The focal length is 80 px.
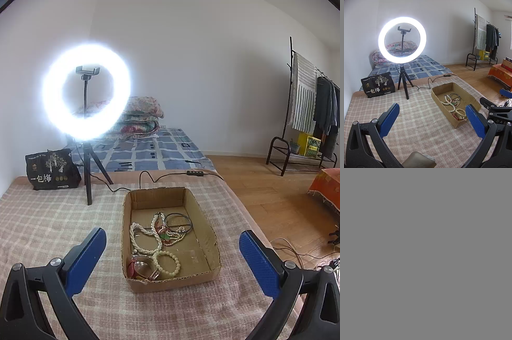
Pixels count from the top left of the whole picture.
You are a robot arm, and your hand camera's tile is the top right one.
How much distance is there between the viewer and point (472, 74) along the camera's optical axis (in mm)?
1550

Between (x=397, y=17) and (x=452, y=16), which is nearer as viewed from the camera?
(x=397, y=17)

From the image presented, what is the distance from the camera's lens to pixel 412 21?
0.30 meters

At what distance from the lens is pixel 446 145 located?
0.782ft

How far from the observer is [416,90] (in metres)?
0.55

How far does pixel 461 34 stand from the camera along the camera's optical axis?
1.68 metres

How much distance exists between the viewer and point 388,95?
499 millimetres

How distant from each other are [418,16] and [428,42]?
633 mm

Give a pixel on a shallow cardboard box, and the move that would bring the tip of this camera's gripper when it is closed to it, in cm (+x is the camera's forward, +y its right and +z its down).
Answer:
[467,95], offset (28.7, 21.9, 3.5)

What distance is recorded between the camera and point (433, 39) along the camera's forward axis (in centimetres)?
156.4

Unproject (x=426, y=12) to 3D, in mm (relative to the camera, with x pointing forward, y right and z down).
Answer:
(1178, -60, -1485)

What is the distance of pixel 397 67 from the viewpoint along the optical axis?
101.9 cm

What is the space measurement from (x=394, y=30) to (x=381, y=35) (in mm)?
1242

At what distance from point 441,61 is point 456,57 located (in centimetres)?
47.9

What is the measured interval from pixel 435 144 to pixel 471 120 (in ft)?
0.82

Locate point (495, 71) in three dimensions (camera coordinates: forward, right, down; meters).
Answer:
(1.214, 1.407, -0.243)

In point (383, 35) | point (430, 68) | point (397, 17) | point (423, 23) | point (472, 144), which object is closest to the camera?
point (472, 144)

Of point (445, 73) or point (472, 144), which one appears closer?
point (472, 144)

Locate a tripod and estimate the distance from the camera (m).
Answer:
(402, 40), 0.356 m

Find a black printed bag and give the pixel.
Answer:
(378, 84)
